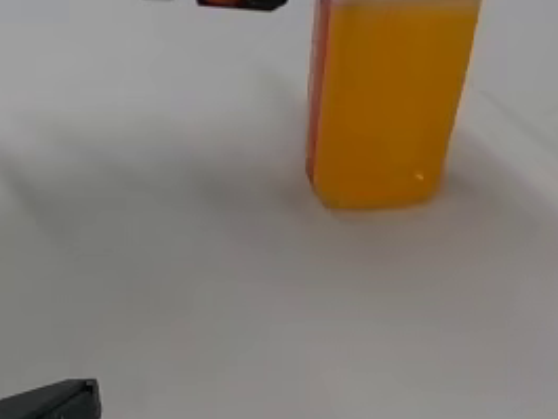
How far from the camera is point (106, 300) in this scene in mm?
293

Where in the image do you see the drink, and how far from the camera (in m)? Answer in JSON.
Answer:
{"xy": [392, 95], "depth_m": 0.330}

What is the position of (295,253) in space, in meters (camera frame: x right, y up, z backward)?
(0.007, -0.017, -0.320)

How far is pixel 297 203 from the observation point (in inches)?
13.79

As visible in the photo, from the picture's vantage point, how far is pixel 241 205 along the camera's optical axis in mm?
347

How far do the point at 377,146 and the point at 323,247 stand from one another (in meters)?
0.048

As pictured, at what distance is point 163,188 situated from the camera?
355 mm

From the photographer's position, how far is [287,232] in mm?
332

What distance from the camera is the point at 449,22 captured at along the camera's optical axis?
1.043 feet

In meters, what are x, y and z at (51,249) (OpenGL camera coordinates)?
(-0.086, -0.016, -0.317)

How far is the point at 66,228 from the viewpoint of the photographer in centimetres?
32.8

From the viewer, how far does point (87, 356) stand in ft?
0.882

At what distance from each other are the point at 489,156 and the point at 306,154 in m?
0.084

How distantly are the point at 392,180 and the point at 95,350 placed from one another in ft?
0.470

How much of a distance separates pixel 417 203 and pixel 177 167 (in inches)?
4.11
